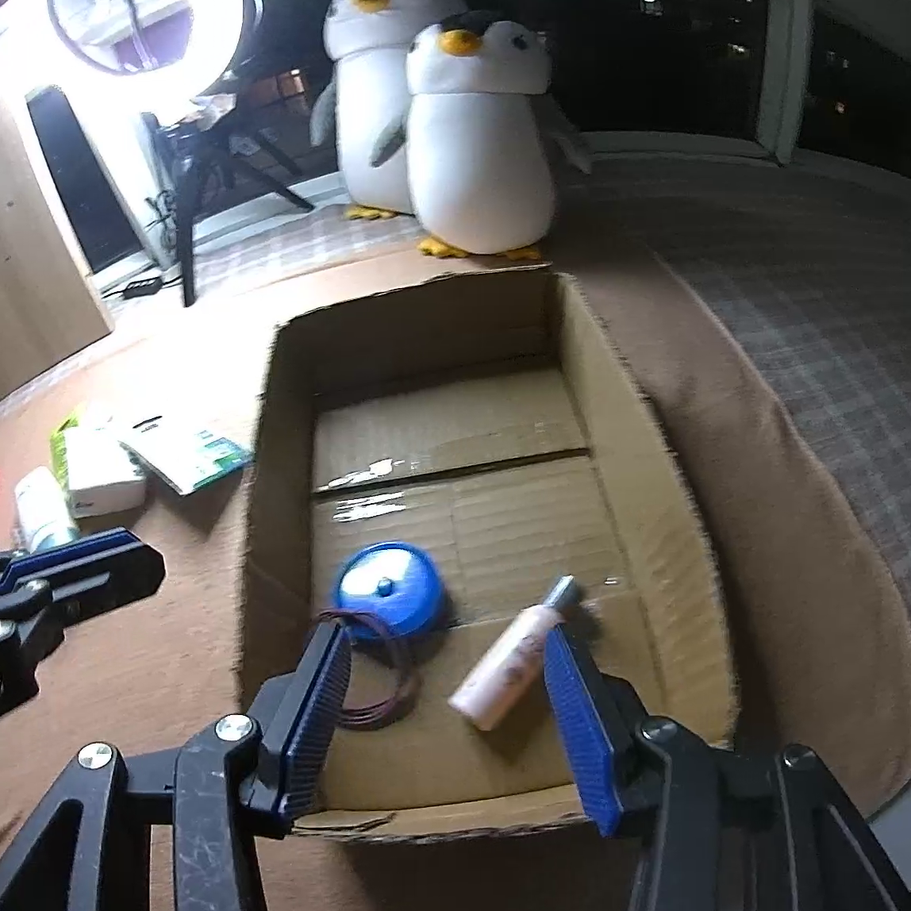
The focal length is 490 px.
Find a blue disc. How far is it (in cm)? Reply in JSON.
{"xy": [392, 582], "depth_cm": 21.5}
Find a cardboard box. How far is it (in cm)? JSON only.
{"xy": [471, 418], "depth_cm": 27.5}
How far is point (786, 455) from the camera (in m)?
0.240
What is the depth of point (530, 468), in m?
0.255
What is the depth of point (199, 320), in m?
0.394
